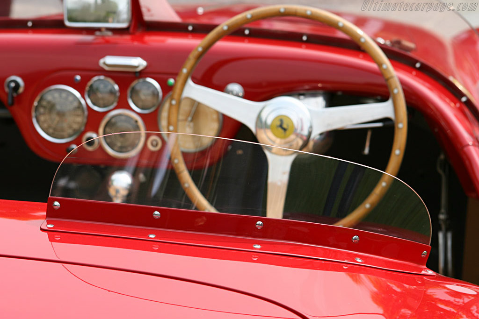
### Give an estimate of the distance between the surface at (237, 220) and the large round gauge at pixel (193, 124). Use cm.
42.3

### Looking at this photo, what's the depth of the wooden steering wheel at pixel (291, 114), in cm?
118.4

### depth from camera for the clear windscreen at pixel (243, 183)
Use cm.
92.5

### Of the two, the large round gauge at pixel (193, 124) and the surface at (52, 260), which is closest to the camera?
surface at (52, 260)

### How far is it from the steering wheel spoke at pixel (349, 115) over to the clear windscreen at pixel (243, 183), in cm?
33.3

